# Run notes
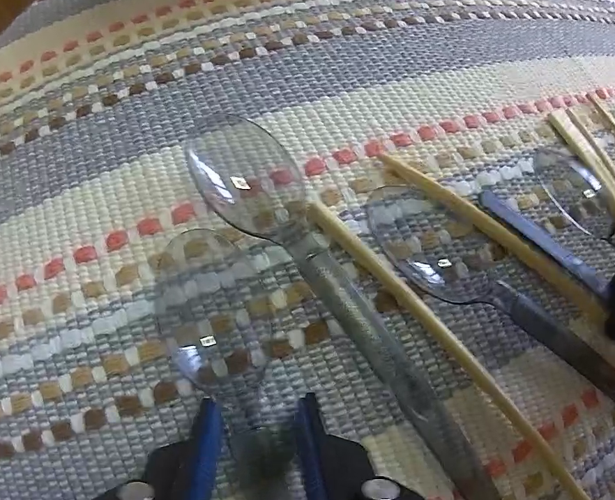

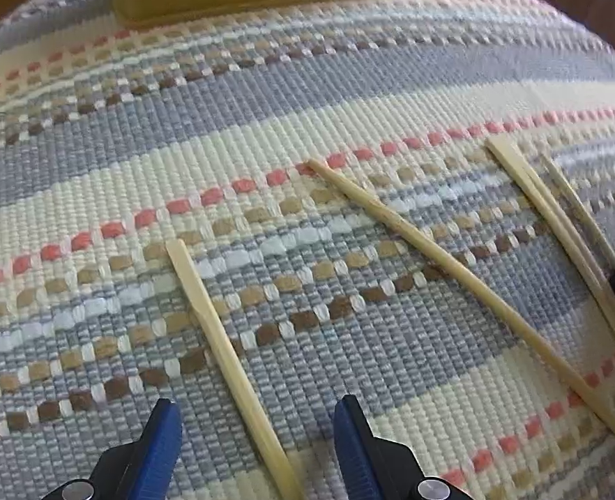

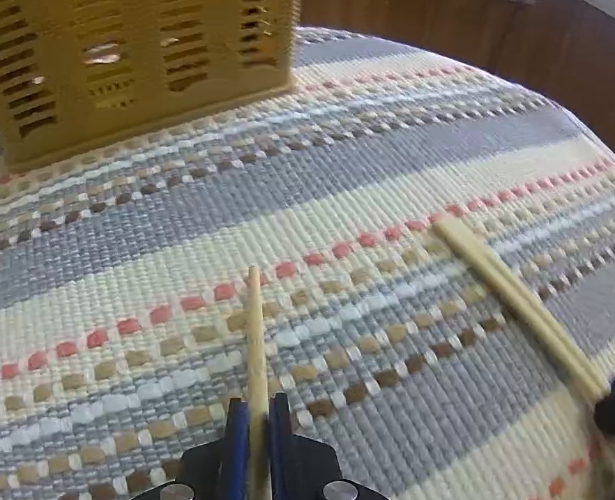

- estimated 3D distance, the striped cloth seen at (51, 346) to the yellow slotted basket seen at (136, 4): 0.156 m
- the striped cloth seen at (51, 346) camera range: 0.139 m
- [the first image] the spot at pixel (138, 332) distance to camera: 0.128 m
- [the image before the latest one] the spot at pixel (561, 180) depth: 0.190 m
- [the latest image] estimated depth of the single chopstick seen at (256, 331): 0.143 m
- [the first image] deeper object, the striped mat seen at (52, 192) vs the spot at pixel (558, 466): The striped mat seen at (52, 192)
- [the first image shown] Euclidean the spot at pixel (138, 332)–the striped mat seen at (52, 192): 0.069 m
